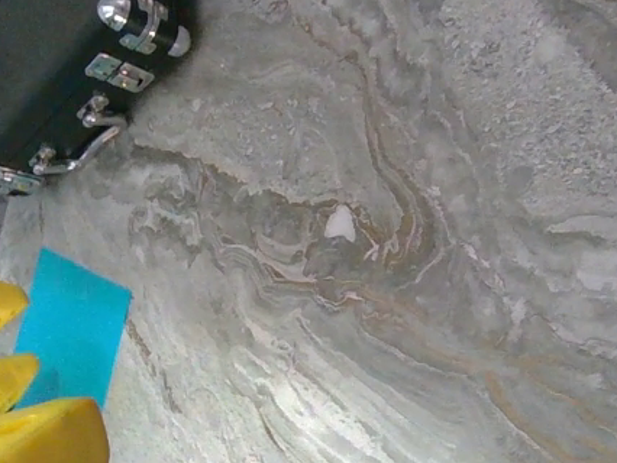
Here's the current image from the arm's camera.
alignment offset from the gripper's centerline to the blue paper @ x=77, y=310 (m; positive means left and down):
(0.245, 0.199)
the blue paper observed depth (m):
0.460
